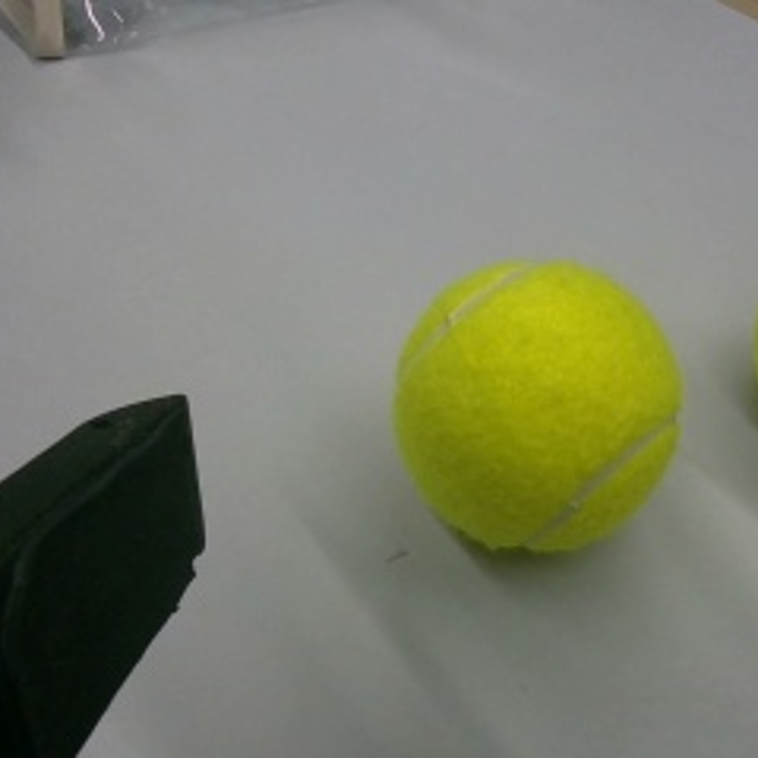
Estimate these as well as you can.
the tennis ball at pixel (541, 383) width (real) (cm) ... 5.9
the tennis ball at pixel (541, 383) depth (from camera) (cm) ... 13.0
